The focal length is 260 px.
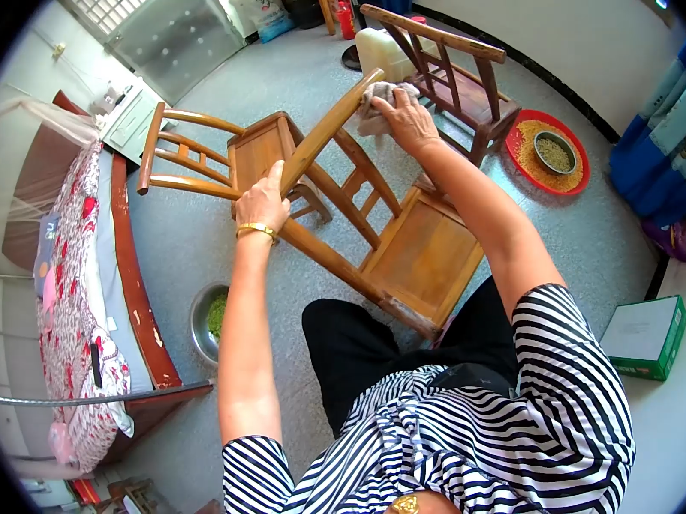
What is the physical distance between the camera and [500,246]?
0.869 feet

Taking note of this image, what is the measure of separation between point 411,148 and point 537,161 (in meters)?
0.869

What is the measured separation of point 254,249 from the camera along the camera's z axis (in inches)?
12.81

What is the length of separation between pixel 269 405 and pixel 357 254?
0.739m

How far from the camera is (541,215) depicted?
0.814 m

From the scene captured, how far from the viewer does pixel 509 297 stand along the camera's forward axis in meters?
0.225

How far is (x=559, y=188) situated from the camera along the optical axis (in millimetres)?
806

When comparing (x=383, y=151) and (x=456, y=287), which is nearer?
(x=456, y=287)

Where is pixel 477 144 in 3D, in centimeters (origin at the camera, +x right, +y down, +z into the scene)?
(41.4, -35.6, 68.8)

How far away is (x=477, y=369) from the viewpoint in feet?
1.337

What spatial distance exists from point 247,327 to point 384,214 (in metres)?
0.785

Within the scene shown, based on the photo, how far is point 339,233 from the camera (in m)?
0.991

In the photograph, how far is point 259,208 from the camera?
0.348 metres

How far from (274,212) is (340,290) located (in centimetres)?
62.2

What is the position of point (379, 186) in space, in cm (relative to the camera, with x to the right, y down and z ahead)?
(7.4, -14.7, 53.4)

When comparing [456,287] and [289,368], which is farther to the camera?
[289,368]

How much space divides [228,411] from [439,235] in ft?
1.892

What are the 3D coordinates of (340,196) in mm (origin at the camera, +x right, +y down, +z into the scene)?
(-6, -111, 470)

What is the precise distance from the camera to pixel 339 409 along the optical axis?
47.4 cm

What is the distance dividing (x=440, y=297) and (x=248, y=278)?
0.450 meters
